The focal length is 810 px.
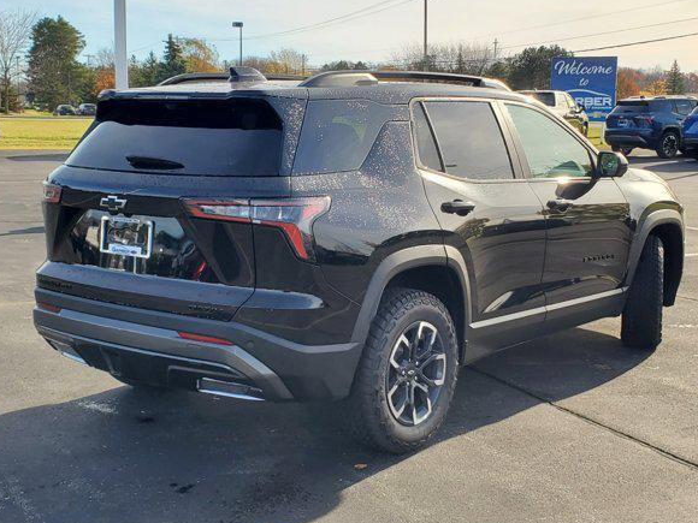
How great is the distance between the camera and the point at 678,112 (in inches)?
1011

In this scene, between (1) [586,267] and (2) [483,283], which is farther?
(1) [586,267]

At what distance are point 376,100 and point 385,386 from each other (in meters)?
1.36

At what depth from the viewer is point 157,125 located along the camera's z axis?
380 cm

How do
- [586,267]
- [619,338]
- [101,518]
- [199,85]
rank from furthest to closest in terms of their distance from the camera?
[619,338], [586,267], [199,85], [101,518]

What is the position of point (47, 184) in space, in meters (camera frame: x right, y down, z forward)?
(-1.49, -0.38, 4.01)

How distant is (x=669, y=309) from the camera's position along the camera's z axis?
7.01m

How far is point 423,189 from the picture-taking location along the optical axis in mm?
3933

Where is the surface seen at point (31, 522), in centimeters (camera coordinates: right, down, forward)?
(-127, 105, 325)

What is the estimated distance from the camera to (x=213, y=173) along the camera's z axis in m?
3.47

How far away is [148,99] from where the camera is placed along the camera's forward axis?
3.83 metres

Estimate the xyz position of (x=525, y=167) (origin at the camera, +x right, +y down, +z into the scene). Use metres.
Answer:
(1.02, -0.54, 4.68)

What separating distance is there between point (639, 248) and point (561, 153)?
3.14ft

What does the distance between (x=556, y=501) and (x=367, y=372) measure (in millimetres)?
988

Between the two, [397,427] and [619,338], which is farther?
[619,338]

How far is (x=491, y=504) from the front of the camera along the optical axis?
3464 millimetres

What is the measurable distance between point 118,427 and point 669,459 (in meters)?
2.80

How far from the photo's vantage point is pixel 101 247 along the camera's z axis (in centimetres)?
372

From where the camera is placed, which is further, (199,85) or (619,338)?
(619,338)

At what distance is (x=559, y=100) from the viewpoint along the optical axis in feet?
82.8

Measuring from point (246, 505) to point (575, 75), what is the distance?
41.3m

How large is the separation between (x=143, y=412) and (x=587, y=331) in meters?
3.58

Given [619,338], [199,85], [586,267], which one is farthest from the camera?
[619,338]
